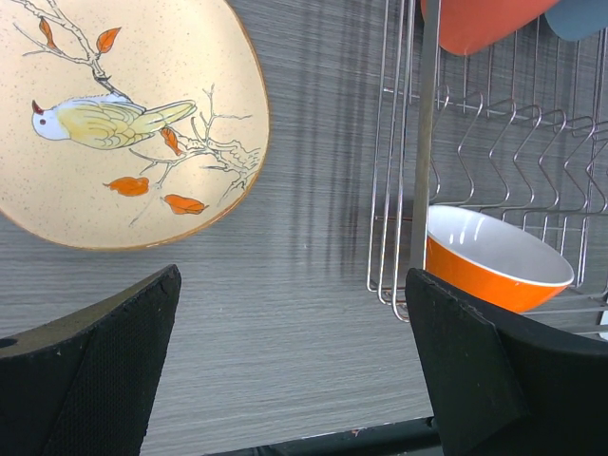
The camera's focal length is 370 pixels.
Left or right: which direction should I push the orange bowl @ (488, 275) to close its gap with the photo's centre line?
left
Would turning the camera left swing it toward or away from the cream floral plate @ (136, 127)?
toward
